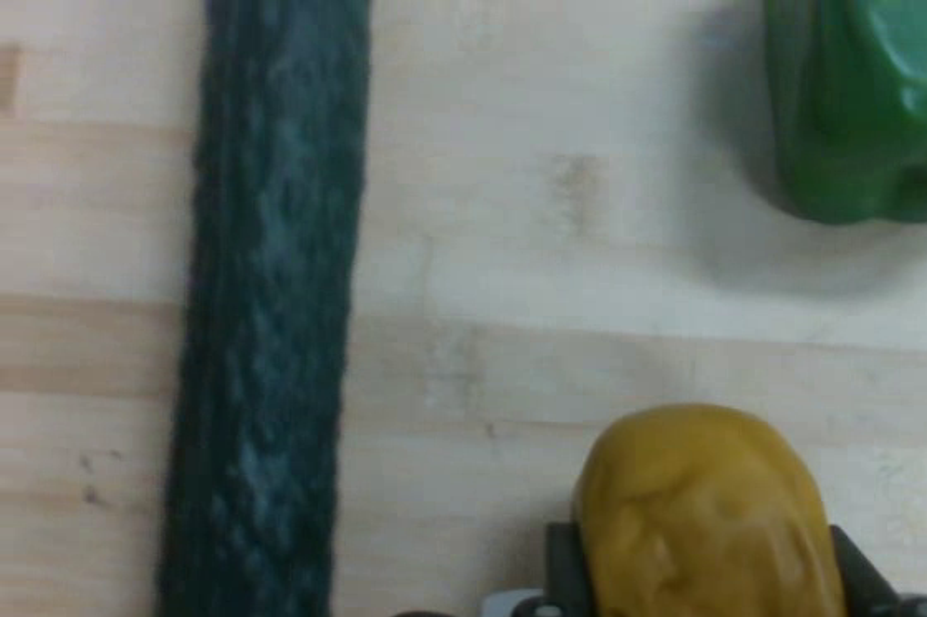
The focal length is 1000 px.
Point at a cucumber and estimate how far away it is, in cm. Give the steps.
Pixel: (244, 568)
Endpoints: (180, 388), (340, 400)
Apparent size = √((340 − 180)² + (400 − 388)²) = 160 px
Actual size ≈ 3.3 cm
Depth = focal length × actual size / apparent size = 1000 × 3.3 / 160 = 20.6 cm
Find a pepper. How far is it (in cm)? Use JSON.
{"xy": [917, 105], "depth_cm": 19.8}
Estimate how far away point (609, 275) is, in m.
0.249
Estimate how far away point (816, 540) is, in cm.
15.5
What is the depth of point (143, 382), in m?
0.242
